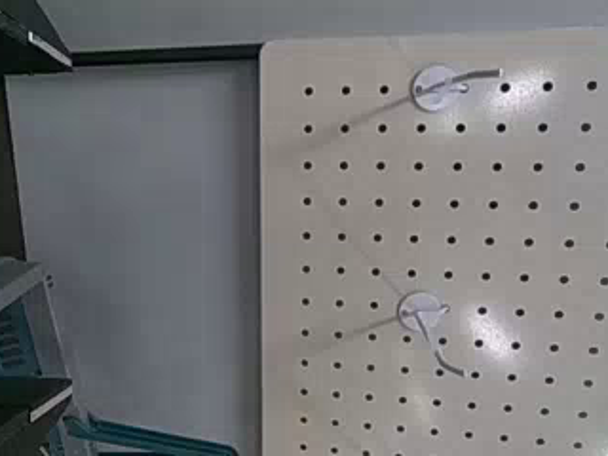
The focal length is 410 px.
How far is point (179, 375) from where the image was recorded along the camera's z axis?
1.364 ft

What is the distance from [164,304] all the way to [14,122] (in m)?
0.232

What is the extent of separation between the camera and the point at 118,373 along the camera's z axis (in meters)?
0.423

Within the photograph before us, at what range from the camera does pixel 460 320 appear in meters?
0.349

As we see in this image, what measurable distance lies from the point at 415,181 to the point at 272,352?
0.630 ft

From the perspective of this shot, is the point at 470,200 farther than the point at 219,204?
No

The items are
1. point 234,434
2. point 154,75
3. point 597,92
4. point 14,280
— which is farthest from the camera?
point 234,434

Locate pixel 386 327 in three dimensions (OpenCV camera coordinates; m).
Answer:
(0.069, 0.085, 0.356)

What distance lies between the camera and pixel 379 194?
33.6 centimetres

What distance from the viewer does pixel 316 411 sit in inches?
14.81

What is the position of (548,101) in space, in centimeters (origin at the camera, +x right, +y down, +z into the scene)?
(17.7, -9.2, 31.5)

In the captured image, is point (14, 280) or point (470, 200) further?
point (470, 200)

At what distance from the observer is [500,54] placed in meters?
0.312

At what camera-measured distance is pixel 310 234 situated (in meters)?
0.347

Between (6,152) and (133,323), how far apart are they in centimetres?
21.1

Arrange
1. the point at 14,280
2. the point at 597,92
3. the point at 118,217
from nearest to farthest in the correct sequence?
the point at 14,280
the point at 597,92
the point at 118,217

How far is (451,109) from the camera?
32.1 centimetres

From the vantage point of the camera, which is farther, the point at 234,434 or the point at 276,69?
the point at 234,434

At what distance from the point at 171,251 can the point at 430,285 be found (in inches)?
9.32

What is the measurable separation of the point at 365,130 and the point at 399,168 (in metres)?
0.040

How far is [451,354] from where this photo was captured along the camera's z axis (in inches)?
14.01

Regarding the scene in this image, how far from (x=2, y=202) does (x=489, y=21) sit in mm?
459

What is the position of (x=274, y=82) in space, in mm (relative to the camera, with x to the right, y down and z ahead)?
(-24, -116, 327)
